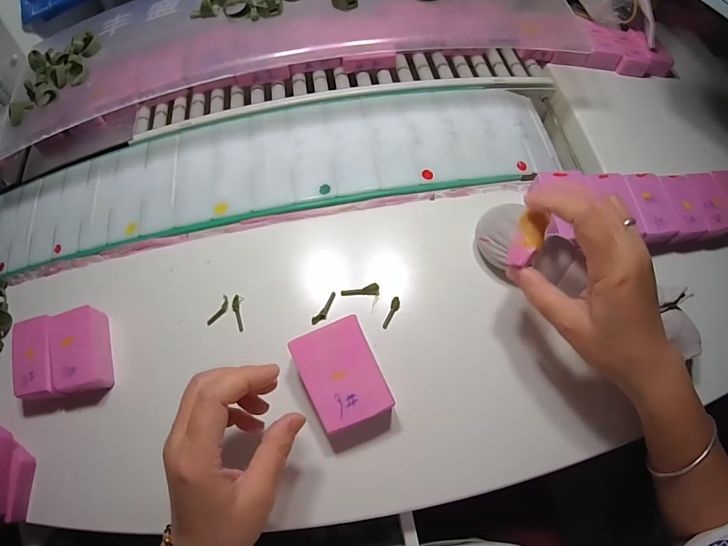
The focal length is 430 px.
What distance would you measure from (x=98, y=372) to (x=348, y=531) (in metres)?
0.27

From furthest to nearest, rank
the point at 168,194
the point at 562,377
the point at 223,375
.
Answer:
the point at 168,194
the point at 562,377
the point at 223,375

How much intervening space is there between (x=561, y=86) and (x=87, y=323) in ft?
1.83

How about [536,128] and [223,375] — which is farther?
[536,128]

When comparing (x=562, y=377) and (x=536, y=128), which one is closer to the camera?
(x=562, y=377)

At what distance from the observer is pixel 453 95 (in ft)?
1.35

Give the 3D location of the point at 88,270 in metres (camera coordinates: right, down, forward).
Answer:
(-0.273, -0.004, 0.358)

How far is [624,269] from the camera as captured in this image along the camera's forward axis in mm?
221

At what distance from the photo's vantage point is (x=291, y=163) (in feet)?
1.25

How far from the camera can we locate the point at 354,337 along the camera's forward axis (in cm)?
30.0

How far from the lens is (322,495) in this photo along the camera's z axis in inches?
11.38

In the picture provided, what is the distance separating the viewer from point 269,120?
1.322 feet

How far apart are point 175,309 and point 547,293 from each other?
296mm

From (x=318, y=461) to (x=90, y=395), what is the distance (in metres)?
0.21

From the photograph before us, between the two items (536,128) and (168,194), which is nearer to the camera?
(168,194)

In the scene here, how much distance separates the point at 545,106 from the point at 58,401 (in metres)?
0.60

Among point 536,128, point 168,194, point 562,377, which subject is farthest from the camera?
point 536,128

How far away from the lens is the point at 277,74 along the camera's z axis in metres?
0.42

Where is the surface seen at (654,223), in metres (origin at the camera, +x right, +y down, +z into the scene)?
(0.278, -0.050, 0.338)

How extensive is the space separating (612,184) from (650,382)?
0.21 metres

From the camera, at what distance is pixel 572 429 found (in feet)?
0.99

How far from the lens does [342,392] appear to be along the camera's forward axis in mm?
287

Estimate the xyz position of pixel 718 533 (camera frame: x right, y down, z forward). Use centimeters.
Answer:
(27.1, 20.0, 19.2)
